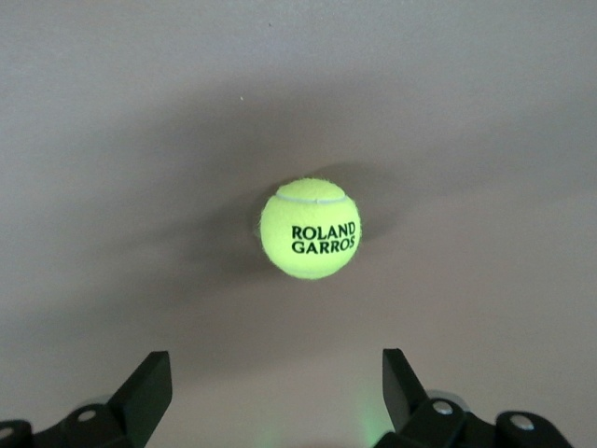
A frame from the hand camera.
how much sideways and how much vertical for the gripper to target the yellow-green tennis ball
Answer: 1.7 centimetres to the right; 5.3 centimetres up.
How far must the end effector move forward until its tips are level with the yellow-green tennis ball?
Answer: Approximately 6.0 centimetres.
